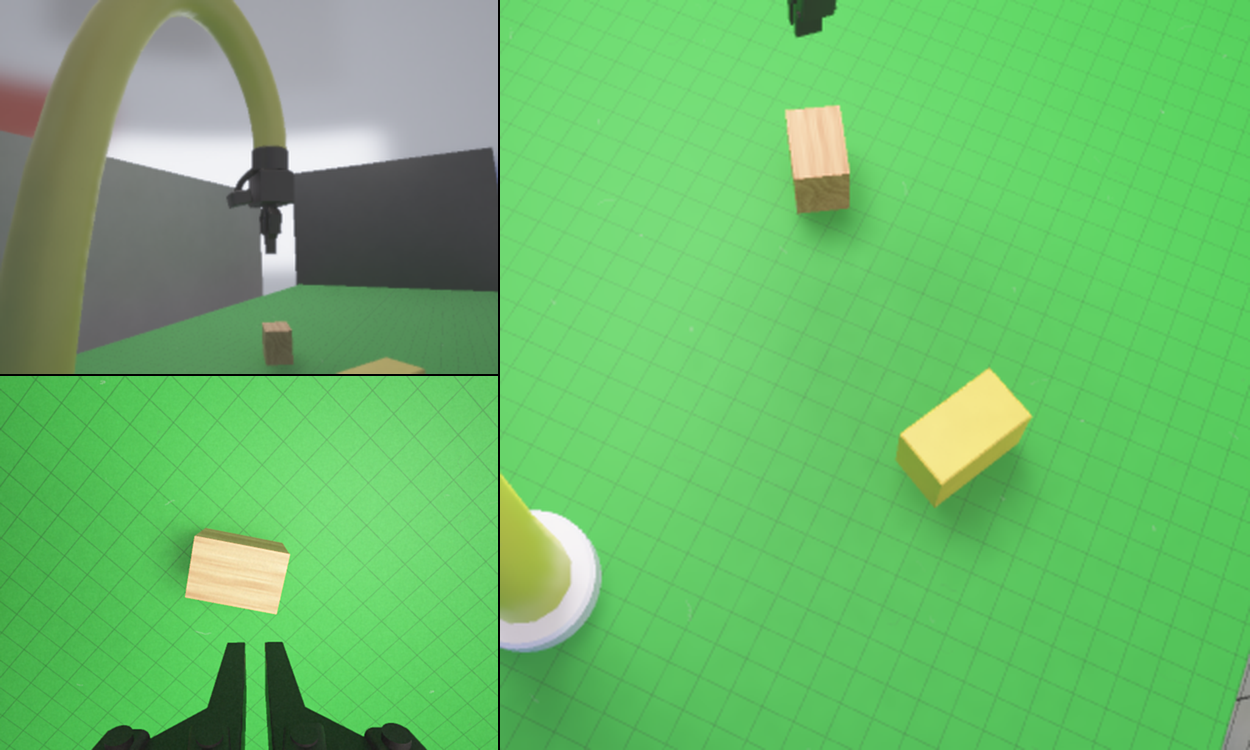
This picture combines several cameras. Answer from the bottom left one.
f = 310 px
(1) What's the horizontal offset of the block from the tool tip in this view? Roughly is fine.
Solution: Left 1 centimetre.
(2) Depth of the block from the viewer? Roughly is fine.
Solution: Approx. 20 centimetres.
